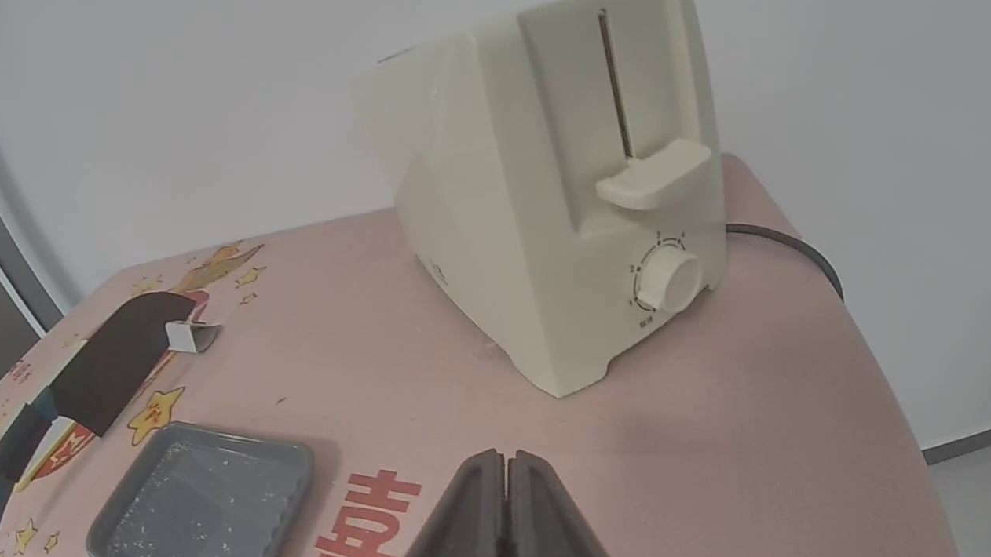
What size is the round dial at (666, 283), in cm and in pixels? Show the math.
True size ≈ 2.8 cm
Endpoints: (652, 309), (686, 250)
Size in pixels = √((686 − 652)² + (309 − 250)²) = 68 px
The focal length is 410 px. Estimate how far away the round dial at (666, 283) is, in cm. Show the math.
Distance from the camera = focal length × true size ÷ size in pixels = 410 × 2.8 ÷ 68 = 16.9 cm
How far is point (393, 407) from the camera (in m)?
0.204
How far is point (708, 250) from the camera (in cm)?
19.8
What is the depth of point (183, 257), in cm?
56.6
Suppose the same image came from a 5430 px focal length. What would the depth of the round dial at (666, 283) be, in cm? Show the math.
Distance from the camera = focal length × true size ÷ size in pixels = 5430 × 2.8 ÷ 68 = 223.6 cm
